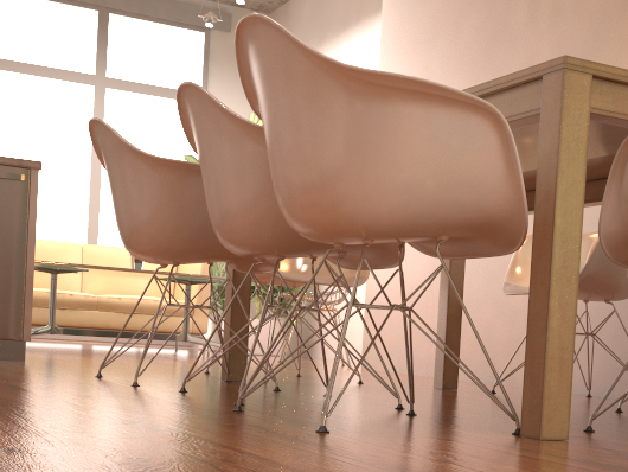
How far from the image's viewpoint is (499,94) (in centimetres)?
247

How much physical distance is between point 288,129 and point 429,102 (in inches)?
12.3

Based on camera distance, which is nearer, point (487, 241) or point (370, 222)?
point (370, 222)

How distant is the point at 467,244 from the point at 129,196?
1414 millimetres

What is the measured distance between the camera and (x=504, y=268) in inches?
212

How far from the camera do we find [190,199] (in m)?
3.45

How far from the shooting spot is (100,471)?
1353 millimetres

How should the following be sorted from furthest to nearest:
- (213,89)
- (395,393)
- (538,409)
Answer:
1. (213,89)
2. (395,393)
3. (538,409)

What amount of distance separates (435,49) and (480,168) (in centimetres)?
418

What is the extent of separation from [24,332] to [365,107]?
3.08 meters

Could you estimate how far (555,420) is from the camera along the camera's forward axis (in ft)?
7.10

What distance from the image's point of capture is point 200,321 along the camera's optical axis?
855 centimetres

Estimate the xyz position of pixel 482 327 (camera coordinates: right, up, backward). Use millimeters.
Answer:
(897, -483, -5509)

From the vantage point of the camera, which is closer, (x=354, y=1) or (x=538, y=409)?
(x=538, y=409)

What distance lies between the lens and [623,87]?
7.56 ft

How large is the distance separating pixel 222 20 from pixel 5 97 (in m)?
2.06

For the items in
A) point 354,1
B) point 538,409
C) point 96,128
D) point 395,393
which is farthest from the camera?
point 354,1

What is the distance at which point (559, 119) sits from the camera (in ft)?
7.26

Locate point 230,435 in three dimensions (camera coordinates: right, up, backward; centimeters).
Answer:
(-15, -36, -190)

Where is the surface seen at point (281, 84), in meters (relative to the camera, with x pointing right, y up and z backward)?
(-0.07, 0.31, -2.29)

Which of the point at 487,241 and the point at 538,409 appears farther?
the point at 487,241

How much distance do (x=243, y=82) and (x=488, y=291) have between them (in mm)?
3237

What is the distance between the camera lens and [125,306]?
27.3 ft
